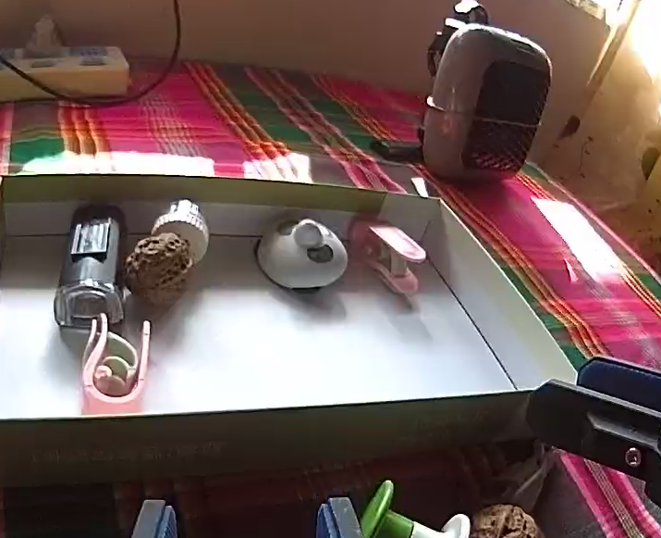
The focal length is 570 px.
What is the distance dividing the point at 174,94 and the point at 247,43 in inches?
6.16

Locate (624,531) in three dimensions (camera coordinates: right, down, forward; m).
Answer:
(0.141, 0.111, 0.218)

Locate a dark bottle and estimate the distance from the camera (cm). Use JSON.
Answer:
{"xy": [89, 267], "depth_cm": 21.4}

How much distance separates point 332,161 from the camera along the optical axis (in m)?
0.422

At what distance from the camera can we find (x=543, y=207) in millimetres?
505

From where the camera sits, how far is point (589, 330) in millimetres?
346

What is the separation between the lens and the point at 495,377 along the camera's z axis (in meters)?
0.272

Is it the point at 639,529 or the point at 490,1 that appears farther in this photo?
the point at 490,1

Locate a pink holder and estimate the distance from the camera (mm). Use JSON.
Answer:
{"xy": [109, 375], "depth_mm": 180}

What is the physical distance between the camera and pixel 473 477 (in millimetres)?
218

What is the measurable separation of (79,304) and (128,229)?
7.0cm

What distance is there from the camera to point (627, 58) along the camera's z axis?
0.745 meters

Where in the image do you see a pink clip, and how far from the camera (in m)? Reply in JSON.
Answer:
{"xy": [390, 252], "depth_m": 0.300}

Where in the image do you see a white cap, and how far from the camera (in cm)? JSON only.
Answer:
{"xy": [182, 222], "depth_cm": 25.1}

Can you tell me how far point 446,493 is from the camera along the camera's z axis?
0.678 feet

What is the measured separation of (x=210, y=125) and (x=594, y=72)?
2.135ft

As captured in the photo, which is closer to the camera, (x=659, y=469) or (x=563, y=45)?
(x=659, y=469)

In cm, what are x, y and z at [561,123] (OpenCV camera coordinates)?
(36.7, -23.8, 83.2)

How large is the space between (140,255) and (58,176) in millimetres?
64

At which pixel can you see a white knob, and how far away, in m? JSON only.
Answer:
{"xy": [302, 252], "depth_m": 0.277}

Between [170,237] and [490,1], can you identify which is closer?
[170,237]

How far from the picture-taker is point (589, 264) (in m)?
0.439

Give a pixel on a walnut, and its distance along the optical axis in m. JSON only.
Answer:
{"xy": [159, 267], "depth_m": 0.225}
